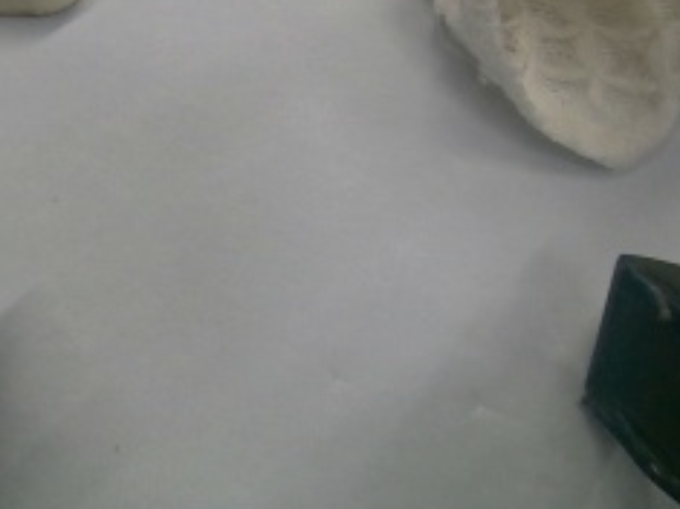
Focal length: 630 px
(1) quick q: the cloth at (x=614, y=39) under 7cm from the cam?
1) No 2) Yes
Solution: 1)
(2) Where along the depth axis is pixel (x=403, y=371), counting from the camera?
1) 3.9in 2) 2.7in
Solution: 1)
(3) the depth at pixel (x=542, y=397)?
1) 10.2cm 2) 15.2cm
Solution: 1)
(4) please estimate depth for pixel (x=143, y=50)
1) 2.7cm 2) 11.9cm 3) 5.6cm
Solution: 2)
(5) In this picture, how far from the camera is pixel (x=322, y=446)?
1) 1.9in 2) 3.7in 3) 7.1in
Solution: 2)
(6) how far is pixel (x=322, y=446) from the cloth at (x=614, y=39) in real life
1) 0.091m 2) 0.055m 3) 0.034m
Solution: 1)
